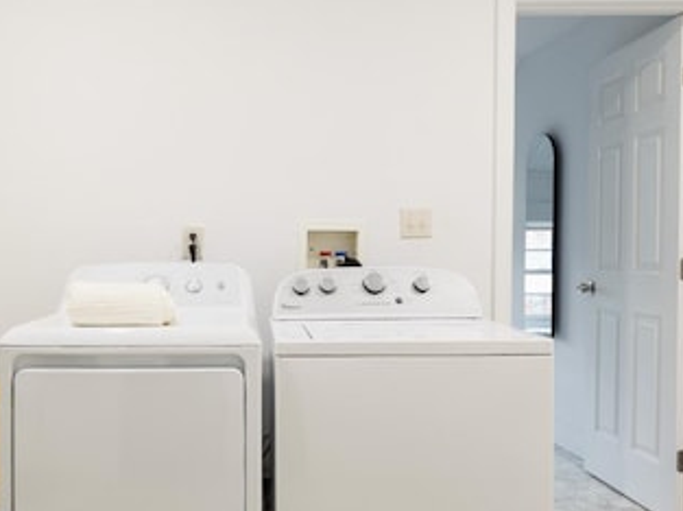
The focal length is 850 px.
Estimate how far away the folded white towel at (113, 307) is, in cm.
206.1
